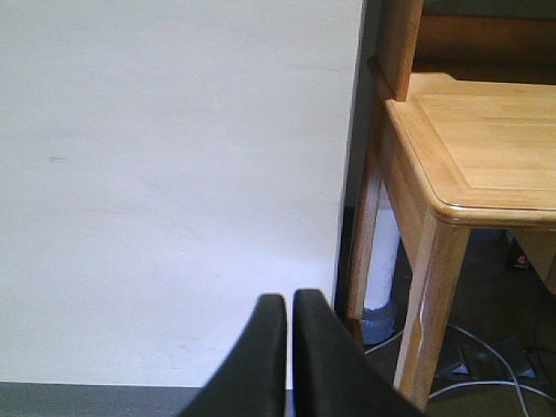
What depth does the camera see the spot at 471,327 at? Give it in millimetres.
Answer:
1462
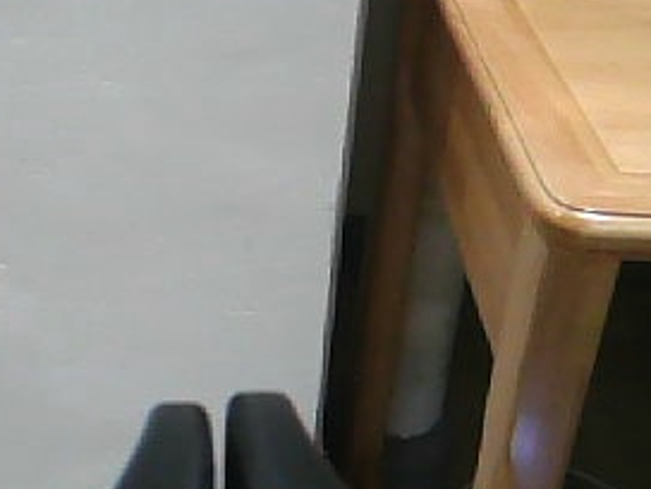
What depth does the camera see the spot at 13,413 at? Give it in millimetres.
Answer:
987
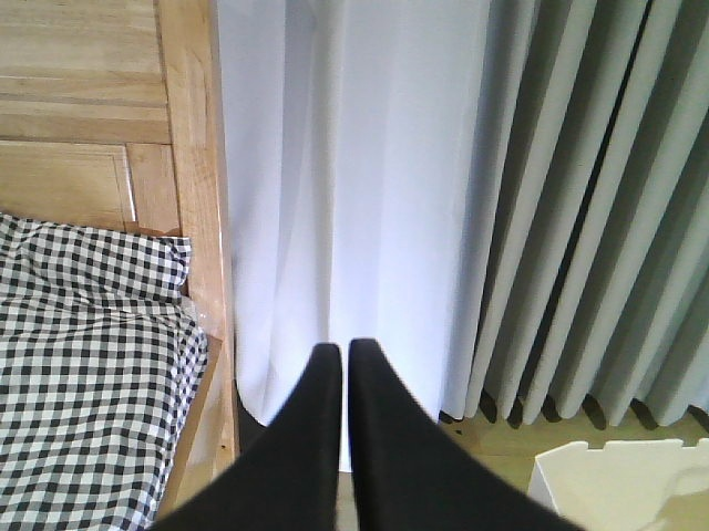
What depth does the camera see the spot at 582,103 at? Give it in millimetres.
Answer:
945
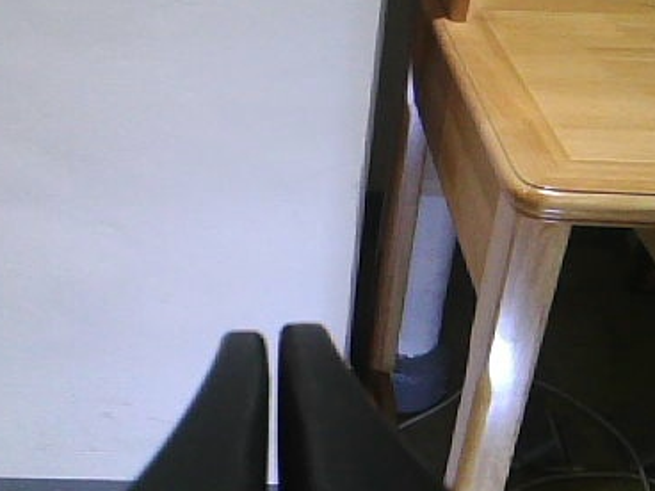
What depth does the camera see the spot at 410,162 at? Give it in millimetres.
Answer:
1088
